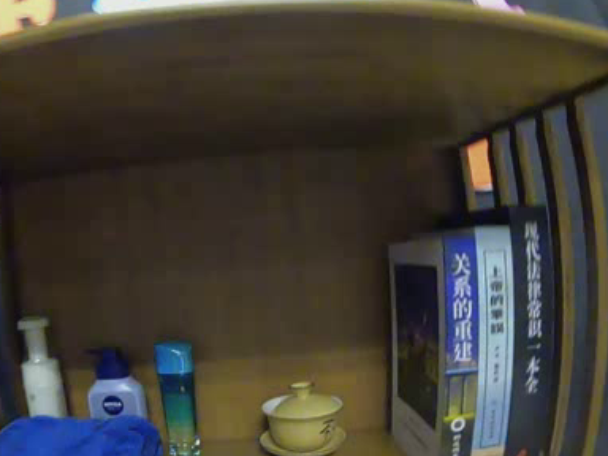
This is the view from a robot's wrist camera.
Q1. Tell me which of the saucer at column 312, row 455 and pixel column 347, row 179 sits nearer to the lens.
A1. The saucer at column 312, row 455.

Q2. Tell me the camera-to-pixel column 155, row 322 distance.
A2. 0.577 m.

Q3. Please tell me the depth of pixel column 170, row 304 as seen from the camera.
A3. 0.581 m.

